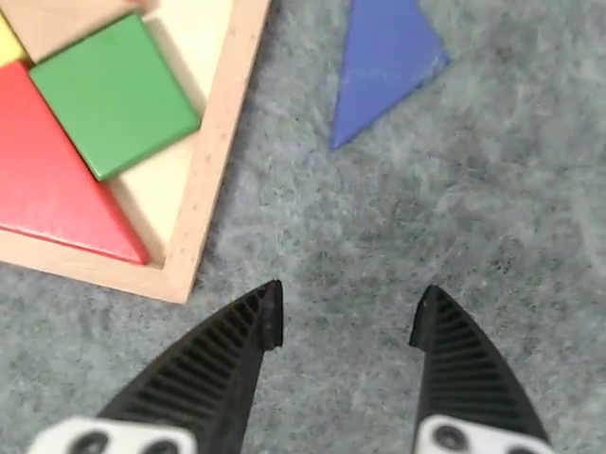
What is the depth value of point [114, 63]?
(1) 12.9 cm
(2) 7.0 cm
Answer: (1) 12.9 cm
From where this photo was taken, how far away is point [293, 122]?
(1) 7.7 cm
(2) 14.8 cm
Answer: (2) 14.8 cm
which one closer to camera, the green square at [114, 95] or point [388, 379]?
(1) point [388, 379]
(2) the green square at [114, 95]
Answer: (2) the green square at [114, 95]
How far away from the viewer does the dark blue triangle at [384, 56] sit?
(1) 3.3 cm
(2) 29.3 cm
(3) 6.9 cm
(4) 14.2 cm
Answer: (4) 14.2 cm
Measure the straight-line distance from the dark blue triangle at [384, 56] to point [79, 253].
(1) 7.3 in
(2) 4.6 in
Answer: (2) 4.6 in
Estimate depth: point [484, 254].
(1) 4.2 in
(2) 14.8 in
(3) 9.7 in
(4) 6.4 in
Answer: (4) 6.4 in
